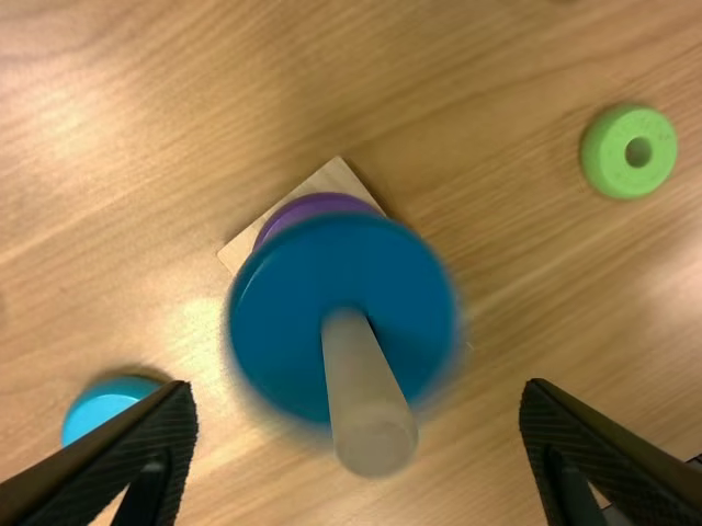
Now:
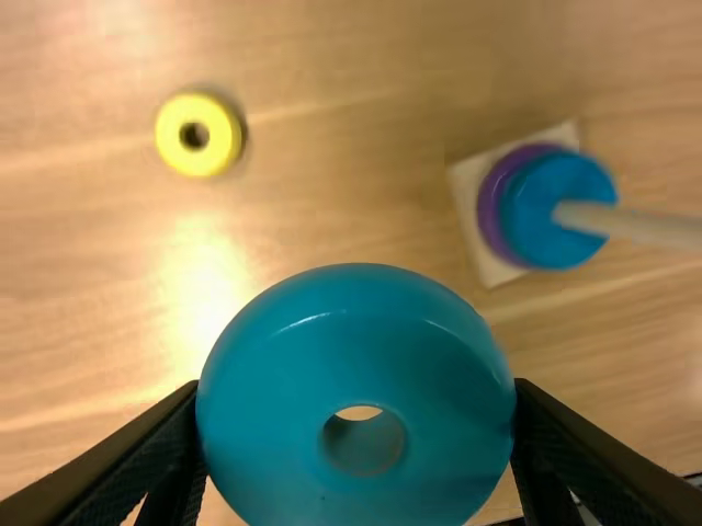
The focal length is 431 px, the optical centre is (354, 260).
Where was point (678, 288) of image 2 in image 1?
[558, 287]
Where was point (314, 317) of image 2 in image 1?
moved
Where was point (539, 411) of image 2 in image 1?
on the gripper
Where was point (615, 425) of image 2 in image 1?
hidden
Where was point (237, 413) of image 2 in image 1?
moved
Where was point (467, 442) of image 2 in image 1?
moved
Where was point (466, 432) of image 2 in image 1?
moved
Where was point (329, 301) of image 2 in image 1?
moved
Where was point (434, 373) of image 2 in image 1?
moved
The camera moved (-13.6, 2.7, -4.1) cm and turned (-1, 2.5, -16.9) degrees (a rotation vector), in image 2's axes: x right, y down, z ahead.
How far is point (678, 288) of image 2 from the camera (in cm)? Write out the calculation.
Match in image 1: (558, 287)
Lens distortion: small
Without the rotation = (558, 287) rotated by (1, -2.5, 16.9) degrees = (520, 333)
Disparity in x = 520 - 678 = -158 px
Pixels from centre = 520 - 354 = 166 px
Depth = (focal length · move right - pixels from centre · move ahead) / disparity = (431 · (-13.6) - 166 · (-4.1)) / (-158) = (-5861.6 - (-680.6)) / (-158) = -5181 / (-158) = 32.8 cm
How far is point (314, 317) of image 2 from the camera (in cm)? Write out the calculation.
Match in image 1: it moved, so can't triangulate
Depth ≈ 7.2 cm
